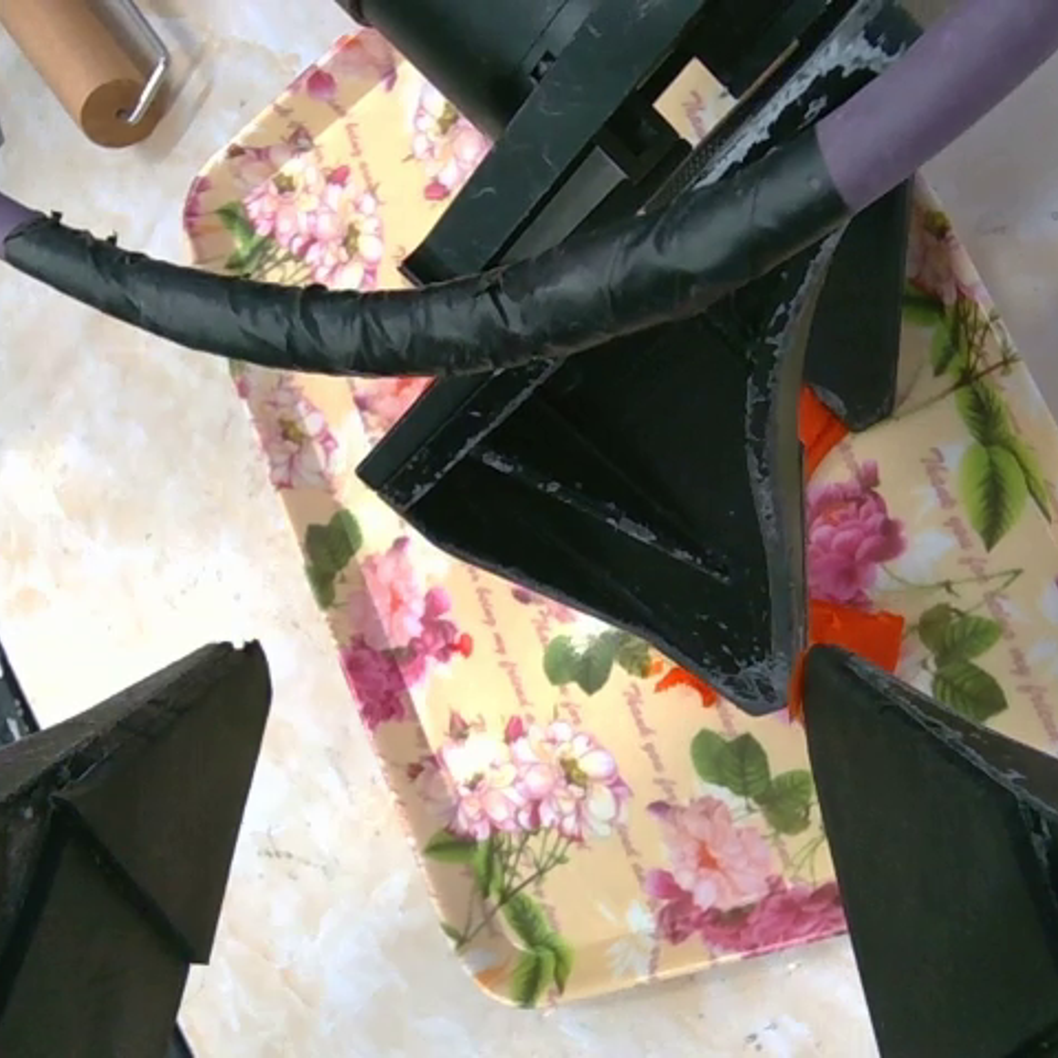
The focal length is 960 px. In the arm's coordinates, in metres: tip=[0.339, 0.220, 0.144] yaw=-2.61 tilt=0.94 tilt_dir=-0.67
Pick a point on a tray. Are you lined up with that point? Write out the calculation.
Tray: pixel (587, 792)
Where the gripper would land if lowered vertically: (736, 606)
Error right in the image ≈ -0.045 m
Error up in the image ≈ -0.057 m
Image right, in the arm's axes = (cos(yaw), sin(yaw)) = (cos(-2.61), sin(-2.61)) = (-0.862, -0.507)
Image up, in the arm's axes = (-sin(yaw), cos(yaw)) = (0.507, -0.862)
Move = error right × image right + error up × image up = -0.045 × (-0.862, -0.507) + (-0.057) × (0.507, -0.862) = (0.010, 0.072) m
New position = tip + move = (0.339, 0.220) + (0.010, 0.072) = (0.349, 0.292) m
Distance to move = √(0.010² + 0.072²) = 0.073 m
Lined up (within 0.02 m)? 0.073 ≥ 0.02, so no
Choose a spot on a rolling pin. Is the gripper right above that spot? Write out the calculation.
Rolling pin: pixel (78, 56)
Where the gripper would land if lowered vertically: (736, 606)
Error right in the image ≈ -0.233 m
Error up in the image ≈ 0.189 m
Image right, in the arm's axes = (cos(yaw), sin(yaw)) = (cos(-2.61), sin(-2.61)) = (-0.862, -0.507)
Image up, in the arm's axes = (-sin(yaw), cos(yaw)) = (0.507, -0.862)
Move = error right × image right + error up × image up = -0.233 × (-0.862, -0.507) + 0.189 × (0.507, -0.862) = (0.297, -0.045) m
New position = tip + move = (0.339, 0.220) + (0.297, -0.045) = (0.636, 0.175) m
Distance to move = √(0.297² + (-0.045)²) = 0.300 m
Lined up (within 0.02 m)? 0.300 ≥ 0.02, so no
